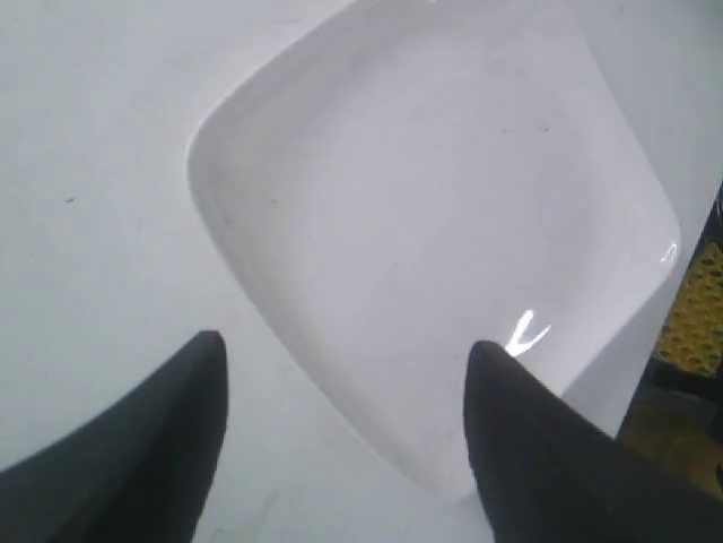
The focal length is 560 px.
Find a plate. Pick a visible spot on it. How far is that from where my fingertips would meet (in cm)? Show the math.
Where the fingertips would meet: at (357, 397), depth ≈ 12.0 cm
Plate: at (452, 203), depth ≈ 29.8 cm
Ahead = object depth − fingertip depth = 29.8 − 12.0 = 17.8 cm
Right of the fingertips ≈ 5.0 cm
Down from the fingertips ≈ -5.7 cm
Distance = √(ahead² + right² + down²) = √(17.8² + 5.0² + (-5.7)²) = 19.3 cm
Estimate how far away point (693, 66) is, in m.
0.373
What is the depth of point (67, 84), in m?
0.228
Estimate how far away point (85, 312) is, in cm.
22.8
